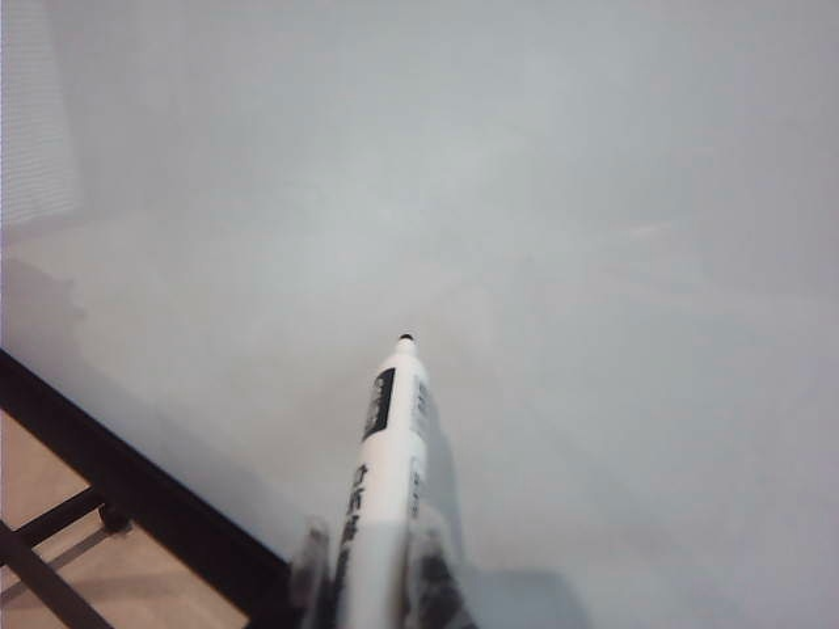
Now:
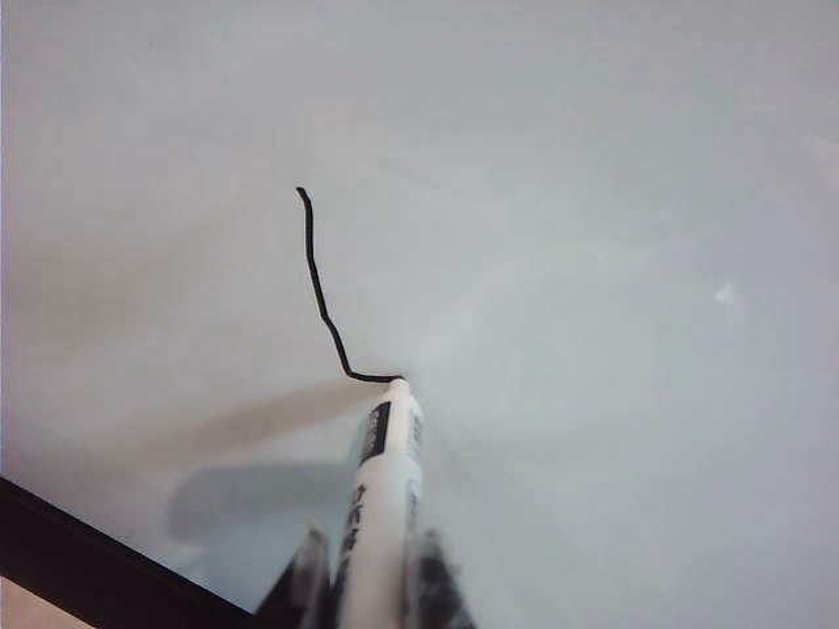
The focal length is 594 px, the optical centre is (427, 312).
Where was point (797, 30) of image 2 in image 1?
out of view
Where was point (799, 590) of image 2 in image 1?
out of view
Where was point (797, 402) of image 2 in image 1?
out of view
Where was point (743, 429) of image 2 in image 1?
out of view
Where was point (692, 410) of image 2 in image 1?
out of view
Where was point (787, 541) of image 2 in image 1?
out of view
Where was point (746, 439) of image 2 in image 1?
out of view
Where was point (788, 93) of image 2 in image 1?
out of view
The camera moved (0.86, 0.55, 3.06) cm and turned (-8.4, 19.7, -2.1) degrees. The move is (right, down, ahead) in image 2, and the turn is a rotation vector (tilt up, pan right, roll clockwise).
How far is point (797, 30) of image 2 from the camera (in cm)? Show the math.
Match in image 1: out of view, so can't triangulate
Depth ≈ 11.8 cm
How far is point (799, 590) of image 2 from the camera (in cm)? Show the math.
Match in image 1: out of view, so can't triangulate
Depth ≈ 18.1 cm
